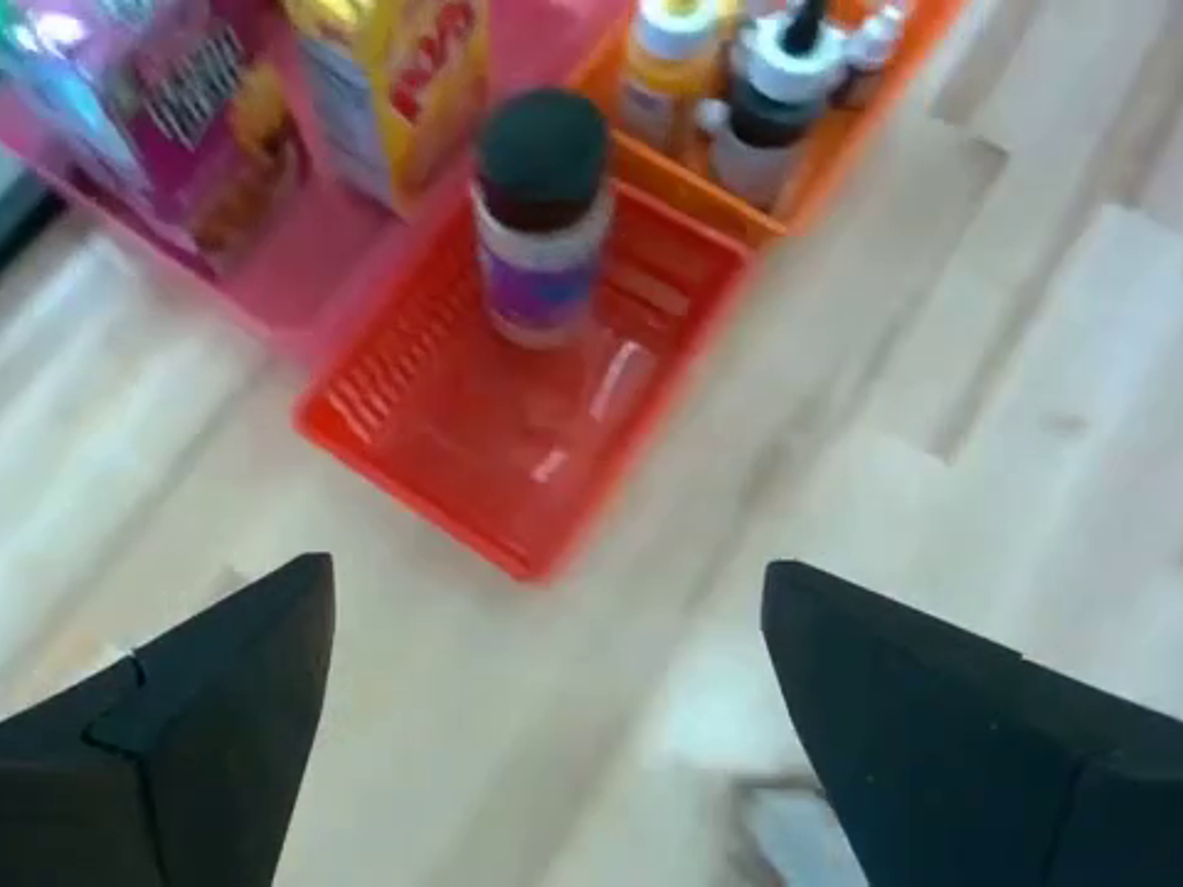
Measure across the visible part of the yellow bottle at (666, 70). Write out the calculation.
Physical size: about 3.3 cm
Edges: (627, 62), (711, 80)
Size in the image = sqrt((711 - 627)^2 + (80 - 62)^2) = 86 px
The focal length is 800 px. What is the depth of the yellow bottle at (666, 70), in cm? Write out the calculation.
Depth = focal length * physical size / size in the image = 800 * 3.3 / 86 = 30.7 cm
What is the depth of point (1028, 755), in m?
0.062
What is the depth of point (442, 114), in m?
0.343
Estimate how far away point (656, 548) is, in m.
0.329
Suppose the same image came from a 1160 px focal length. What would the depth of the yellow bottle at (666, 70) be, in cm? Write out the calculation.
Depth = focal length * physical size / size in the image = 1160 * 3.3 / 86 = 44.5 cm
